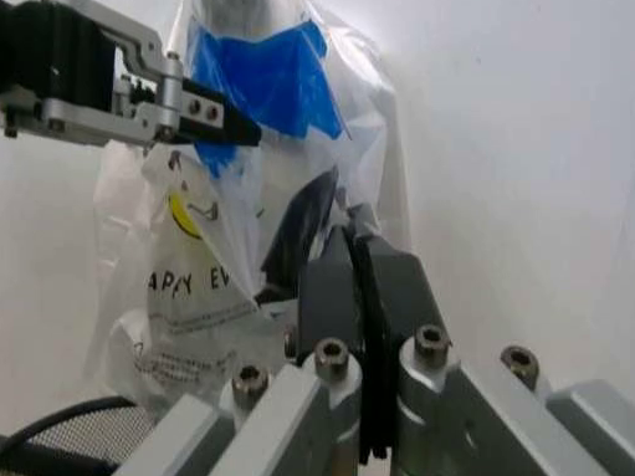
Q: Can you tell how far the surface at (568,234) is from the camera, in inches? Roughly is fine. Don't use digits.
A: sixteen inches
Q: From where this photo was taken, how far away is the surface at (510,47), in inches? Roughly is fine. Don't use digits.
A: fifteen inches
Q: Find the depth of the surface at (77,431). Answer in inches. Roughly is fine. Don't use digits.
A: twenty-four inches
Q: What's the range from the camera to the surface at (444,24), in inches? Roughly is fine. Don't use digits.
A: fifteen inches
Q: How much distance separates the camera from the surface at (342,29), in inches? Roughly is fine. Don't use digits.
A: fifteen inches
Q: How far away from the viewer does the surface at (466,138) sit, in inches? Roughly is fine. Don't use digits.
A: sixteen inches
Q: I need to know if the surface at (512,105) is closer than 21 inches to the camera. Return a boolean.
A: true
